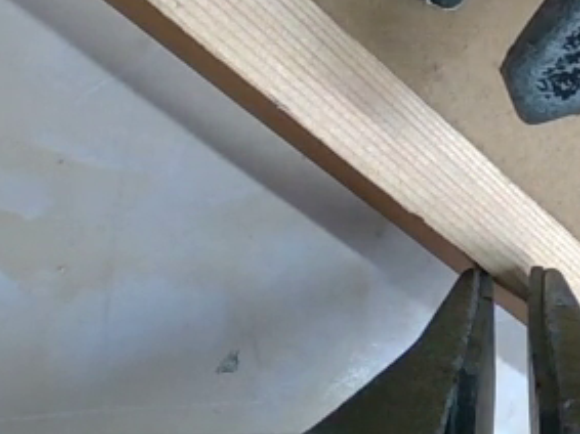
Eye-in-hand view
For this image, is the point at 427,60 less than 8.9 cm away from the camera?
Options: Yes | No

No

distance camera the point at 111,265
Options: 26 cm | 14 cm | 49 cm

14 cm

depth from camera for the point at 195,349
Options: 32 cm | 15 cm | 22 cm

15 cm

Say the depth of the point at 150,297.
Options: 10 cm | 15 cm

15 cm

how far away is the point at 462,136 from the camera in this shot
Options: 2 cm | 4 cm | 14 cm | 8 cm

14 cm

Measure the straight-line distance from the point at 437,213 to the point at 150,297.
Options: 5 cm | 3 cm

5 cm

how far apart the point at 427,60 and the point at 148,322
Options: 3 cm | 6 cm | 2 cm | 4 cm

6 cm

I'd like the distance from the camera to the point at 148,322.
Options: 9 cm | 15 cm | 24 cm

15 cm

